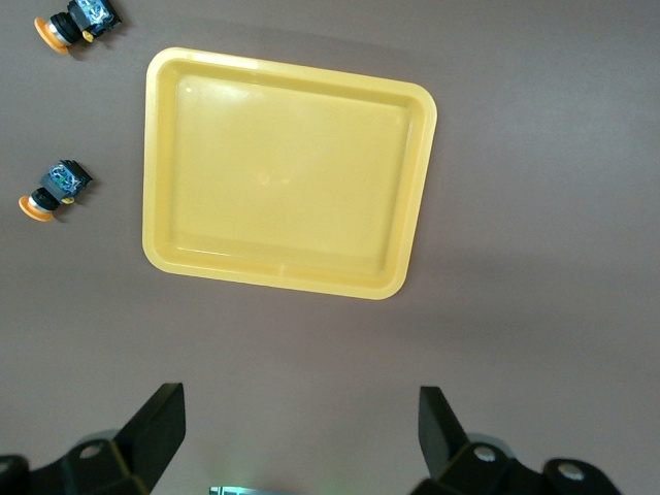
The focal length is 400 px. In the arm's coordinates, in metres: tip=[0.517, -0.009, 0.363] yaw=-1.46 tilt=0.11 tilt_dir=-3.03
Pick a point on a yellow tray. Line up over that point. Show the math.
Yellow tray: pixel (268, 278)
Going straight down, the gripper lands at: (321, 230)
Error right in the image ≈ -0.068 m
Error up in the image ≈ -0.057 m
Image right, in the arm's axes = (cos(yaw), sin(yaw)) = (cos(-1.46), sin(-1.46)) = (0.111, -0.994)
Image up, in the arm's axes = (-sin(yaw), cos(yaw)) = (0.994, 0.111)
Move = error right × image right + error up × image up = -0.068 × (0.111, -0.994) + (-0.057) × (0.994, 0.111) = (-0.064, 0.061) m
New position = tip + move = (0.517, -0.009) + (-0.064, 0.061) = (0.453, 0.052) m
Length of the move = √((-0.064)² + 0.061²) = 0.088 m
Already lined up (within 0.02 m)? 0.088 ≥ 0.02, so no
